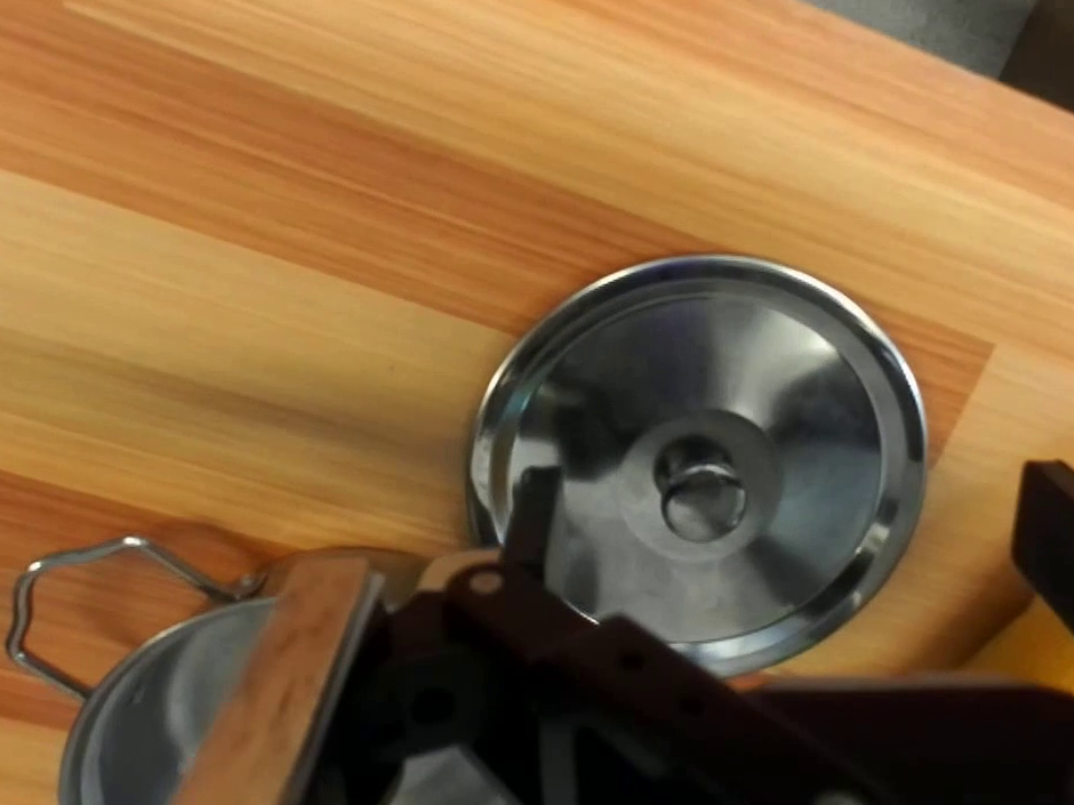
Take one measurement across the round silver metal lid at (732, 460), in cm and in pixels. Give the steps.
Physical size ≈ 9.8 cm
Edge pixels: (506, 356), (909, 542)
Size in the image = √((909 - 506)² + (542 - 356)²) = 444 px
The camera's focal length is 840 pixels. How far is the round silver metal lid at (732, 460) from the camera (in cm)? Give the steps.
Depth = focal length · physical size / size in the image = 840 · 9.8 / 444 = 18.5 cm
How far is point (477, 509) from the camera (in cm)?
17.9
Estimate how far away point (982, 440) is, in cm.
18.3
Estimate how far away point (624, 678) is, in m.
0.087
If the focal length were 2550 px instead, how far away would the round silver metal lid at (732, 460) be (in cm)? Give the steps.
Depth = focal length · physical size / size in the image = 2550 · 9.8 / 444 = 56.3 cm
